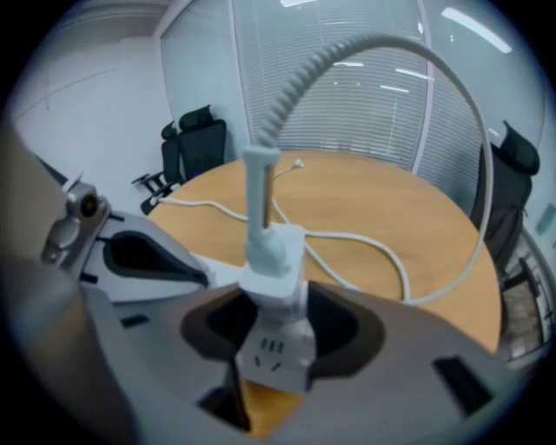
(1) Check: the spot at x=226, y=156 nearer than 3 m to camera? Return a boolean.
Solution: True
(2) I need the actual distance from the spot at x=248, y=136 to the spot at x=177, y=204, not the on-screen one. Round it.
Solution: 0.78 m.
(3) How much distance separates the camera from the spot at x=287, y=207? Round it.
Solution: 0.26 m.
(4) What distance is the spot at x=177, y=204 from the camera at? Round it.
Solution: 0.31 m.
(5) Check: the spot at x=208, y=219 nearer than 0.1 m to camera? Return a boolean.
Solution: False
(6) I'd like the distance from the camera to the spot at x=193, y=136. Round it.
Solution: 0.87 m.
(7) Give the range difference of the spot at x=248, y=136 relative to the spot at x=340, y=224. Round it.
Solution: 0.64 m.
